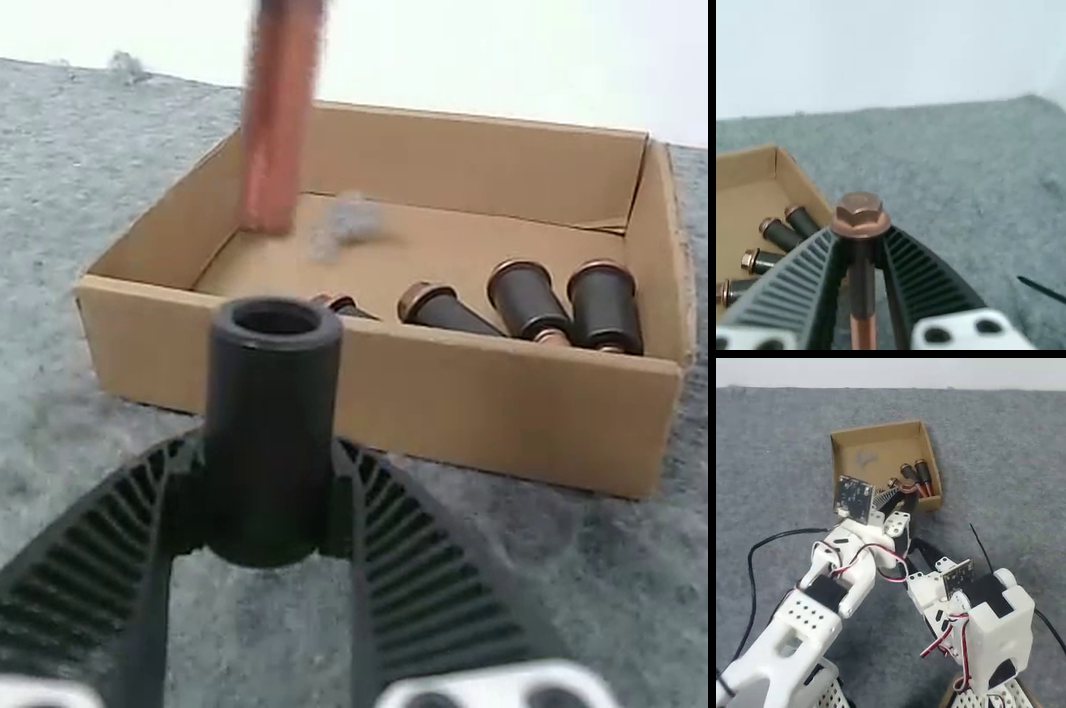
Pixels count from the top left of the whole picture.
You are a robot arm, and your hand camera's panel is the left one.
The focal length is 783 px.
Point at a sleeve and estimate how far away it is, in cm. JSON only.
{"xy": [272, 432], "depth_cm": 10.5}
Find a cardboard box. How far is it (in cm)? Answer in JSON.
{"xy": [436, 394], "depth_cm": 19.6}
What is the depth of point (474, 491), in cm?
20.2
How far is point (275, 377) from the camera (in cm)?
10.2
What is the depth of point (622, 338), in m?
0.23
